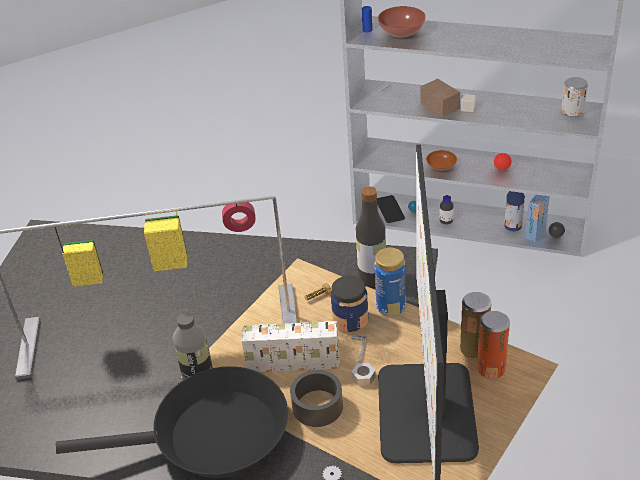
If I'm looking through this camera, how far away is the monitor seen at (408, 379)?
1: 352 cm
2: 173 cm
2
If I'm looking through this camera, how far away is the can seen at (472, 322)?
1: 170 cm
2: 94 cm
1
If I'm looking through this camera, how far away is the jar seen at (390, 281)?
1: 180 cm
2: 119 cm
1
If I'm looking through this camera, how far away is the surface at (387, 440)?
1: 264 cm
2: 162 cm
2
If I'm looking through this camera, how far away is the surface at (371, 249)?
1: 187 cm
2: 268 cm
1
If I'm looking through this camera, how far away is the surface at (494, 90)?
1: 60 cm
2: 114 cm
3: 217 cm
4: 412 cm
4
